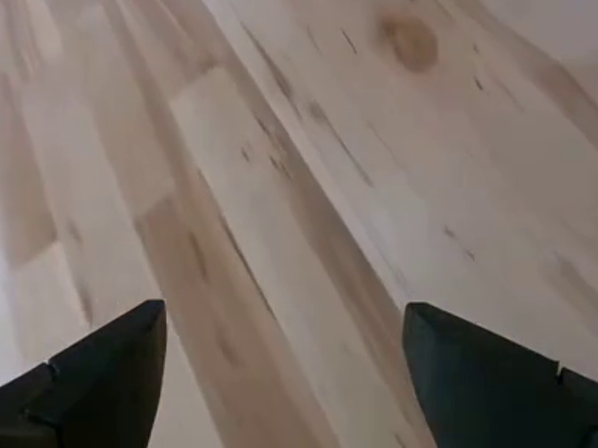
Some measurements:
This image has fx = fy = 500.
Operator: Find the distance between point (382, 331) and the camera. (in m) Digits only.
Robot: 0.191
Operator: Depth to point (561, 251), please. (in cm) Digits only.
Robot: 18.1
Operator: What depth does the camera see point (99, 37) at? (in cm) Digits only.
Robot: 29.4
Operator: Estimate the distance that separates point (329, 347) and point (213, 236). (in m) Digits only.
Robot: 0.074
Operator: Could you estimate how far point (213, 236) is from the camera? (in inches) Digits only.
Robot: 8.9
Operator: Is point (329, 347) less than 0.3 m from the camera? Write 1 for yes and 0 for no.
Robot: 1
